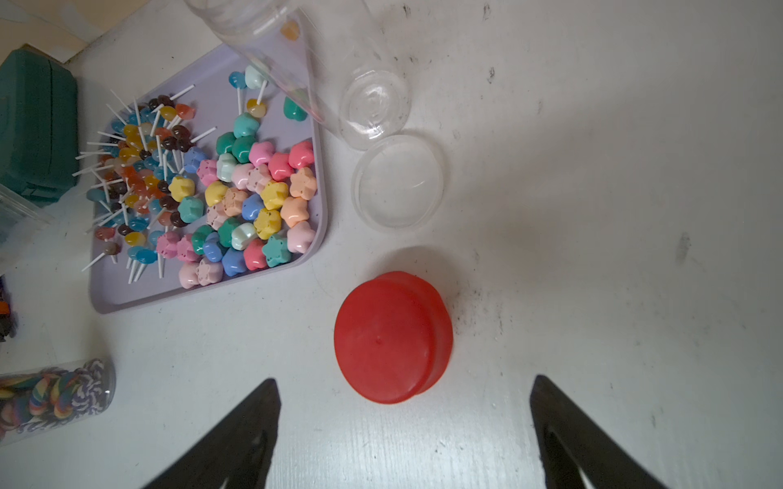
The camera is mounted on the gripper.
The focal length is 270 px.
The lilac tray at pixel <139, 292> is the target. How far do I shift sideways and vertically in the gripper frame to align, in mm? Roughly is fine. To center the lilac tray at pixel <139, 292> on the tool axis, the gripper moves 271 mm left and 85 mm down.
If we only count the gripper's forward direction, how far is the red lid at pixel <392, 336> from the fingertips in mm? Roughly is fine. In the pointing direction, the distance still to close between the jaws and the red lid at pixel <392, 336> is 53 mm.
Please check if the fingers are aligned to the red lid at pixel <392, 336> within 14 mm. No
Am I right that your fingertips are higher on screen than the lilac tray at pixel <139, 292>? No.
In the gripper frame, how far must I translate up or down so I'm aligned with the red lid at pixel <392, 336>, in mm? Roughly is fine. In the gripper's frame, the vertical correction needed to align with the red lid at pixel <392, 336> is 27 mm down.
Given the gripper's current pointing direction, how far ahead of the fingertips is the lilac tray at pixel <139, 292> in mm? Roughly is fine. Along the gripper's pointing direction, the lilac tray at pixel <139, 292> lies ahead of the fingertips by 166 mm.
